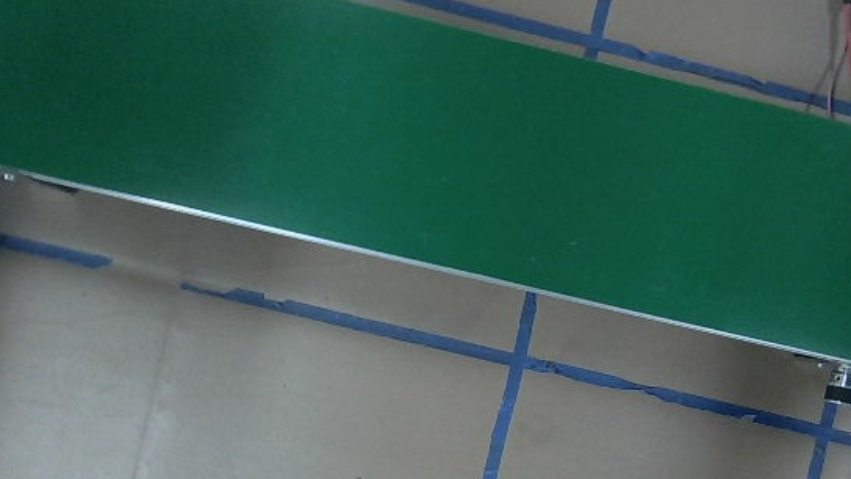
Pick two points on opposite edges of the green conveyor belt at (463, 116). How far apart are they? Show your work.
Actual size: about 14.6 cm
Edges: (429, 264), (482, 37)
Apparent size = sqrt((482 - 429)^2 + (264 - 37)^2) = 233 px
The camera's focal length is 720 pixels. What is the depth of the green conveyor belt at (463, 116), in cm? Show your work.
Distance = focal length * actual size / apparent size = 720 * 14.6 / 233 = 45.1 cm
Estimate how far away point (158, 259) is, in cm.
51.8
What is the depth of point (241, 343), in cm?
52.2
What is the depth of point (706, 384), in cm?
53.7
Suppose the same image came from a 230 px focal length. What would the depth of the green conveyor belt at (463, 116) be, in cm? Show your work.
Distance = focal length * actual size / apparent size = 230 * 14.6 / 233 = 14.4 cm
